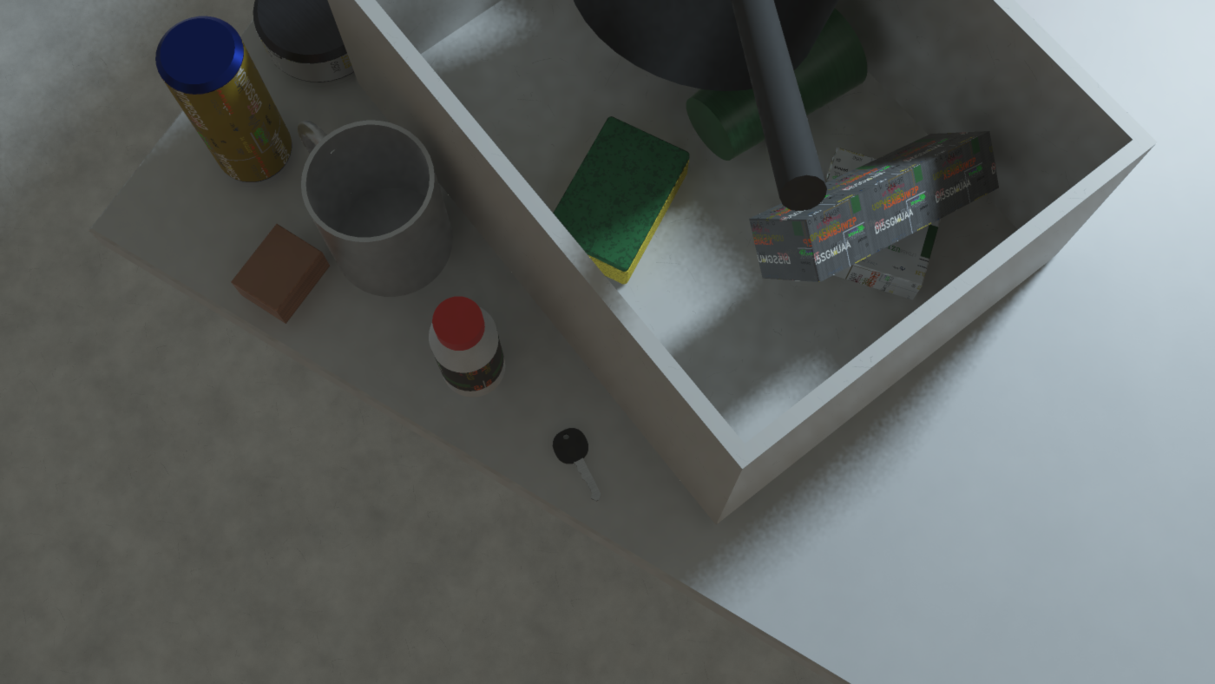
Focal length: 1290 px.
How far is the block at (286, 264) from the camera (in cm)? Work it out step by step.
Physical size ≈ 5.2 cm
Endpoints: (257, 304), (304, 241)
Size in the image = √((304 − 257)² + (304 − 241)²) = 79 px
Distance = focal length × physical size ÷ size in the image = 1290 × 5.2 ÷ 79 = 84.9 cm
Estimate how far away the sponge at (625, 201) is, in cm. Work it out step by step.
Physical size ≈ 6.6 cm
Endpoints: (575, 174), (661, 221)
Size in the image = √((661 − 575)² + (221 − 174)²) = 98 px
Distance = focal length × physical size ÷ size in the image = 1290 × 6.6 ÷ 98 = 86.9 cm
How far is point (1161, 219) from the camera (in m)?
0.889
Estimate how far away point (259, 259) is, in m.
0.852
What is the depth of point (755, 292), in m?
0.870
